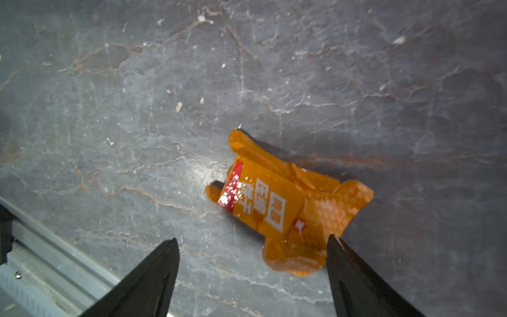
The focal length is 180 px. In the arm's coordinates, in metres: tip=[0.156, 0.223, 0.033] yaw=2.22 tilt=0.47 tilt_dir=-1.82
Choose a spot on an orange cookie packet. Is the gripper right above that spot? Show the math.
Orange cookie packet: at (298, 206)
Where the gripper would land: (262, 230)
Offset right in the image ≈ 0.023 m
Offset up in the image ≈ 0.024 m
Image right, in the arm's axes = (cos(yaw), sin(yaw)) = (cos(2.22), sin(2.22)) = (-0.605, 0.797)
Image up, in the arm's axes = (-sin(yaw), cos(yaw)) = (-0.797, -0.605)
Move = offset right × image right + offset up × image up = 0.023 × (-0.605, 0.797) + 0.024 × (-0.797, -0.605) = (-0.033, 0.004) m
Target = tip + move = (0.156, 0.223) + (-0.033, 0.004) = (0.123, 0.227) m
Length of the move = √((-0.033)² + 0.004²) = 0.033 m
Lined up (within 0.02 m)? 0.033 ≥ 0.02, so no
